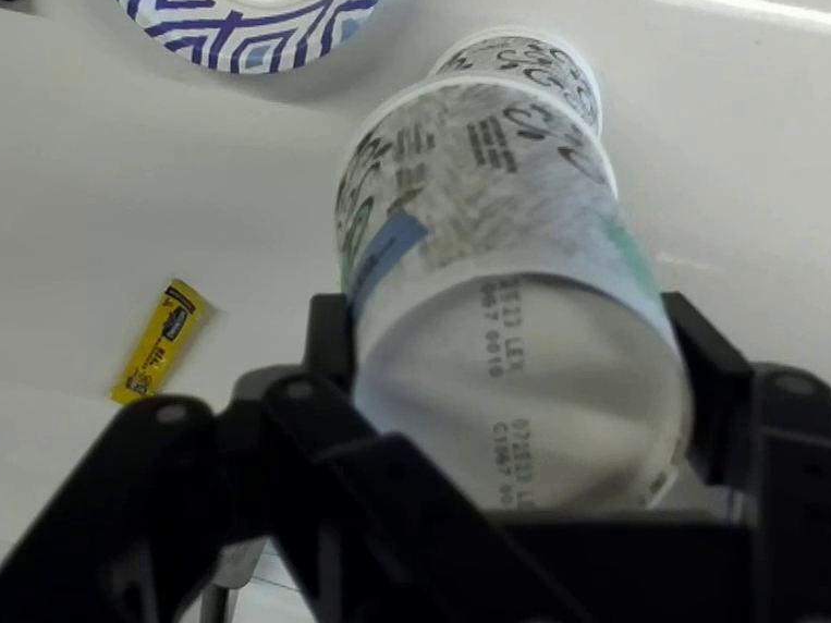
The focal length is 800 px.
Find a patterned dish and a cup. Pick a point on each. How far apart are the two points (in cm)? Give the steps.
Patterned dish: pixel (234, 38), depth ≈ 38.8 cm
Cup: pixel (520, 363), depth ≈ 14.0 cm
Difference across the image ≈ 14.7 cm
Depth difference = 38.8 - 14.0 = 24.8 cm
Total distance = √(difference across the image² + depth difference²) = √(14.7² + 24.8²) = 28.8 cm
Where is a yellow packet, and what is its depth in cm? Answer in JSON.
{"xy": [181, 308], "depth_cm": 48.9}
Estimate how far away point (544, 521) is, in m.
0.096
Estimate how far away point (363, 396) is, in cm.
14.3
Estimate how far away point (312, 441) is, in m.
0.107
